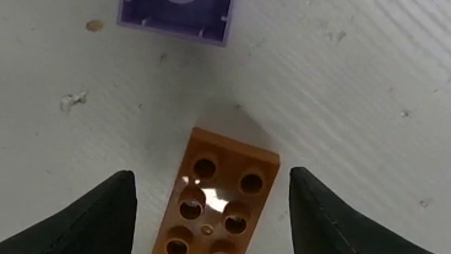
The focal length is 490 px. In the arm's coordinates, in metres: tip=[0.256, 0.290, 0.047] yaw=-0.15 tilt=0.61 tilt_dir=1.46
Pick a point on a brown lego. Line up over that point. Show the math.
Brown lego: at (224, 179)
Where the gripper would land: (214, 168)
Gap right in the image: about 0.004 m
Gap up in the image: about -0.004 m
Image right, in the arm's axes = (cos(yaw), sin(yaw)) = (cos(-0.15), sin(-0.15)) = (0.989, -0.149)
Image up, in the arm's axes = (-sin(yaw), cos(yaw)) = (0.149, 0.989)
Move = gap right * image right + gap up * image up = 0.004 * (0.989, -0.149) + (-0.004) * (0.149, 0.989) = (0.003, -0.005) m
Target = tip + move = (0.256, 0.290) + (0.003, -0.005) = (0.259, 0.285) m
Length of the move = sqrt(0.003^2 + (-0.005)^2) = 0.006 m
Already lined up (within 0.02 m)? 0.006 < 0.02, so yes
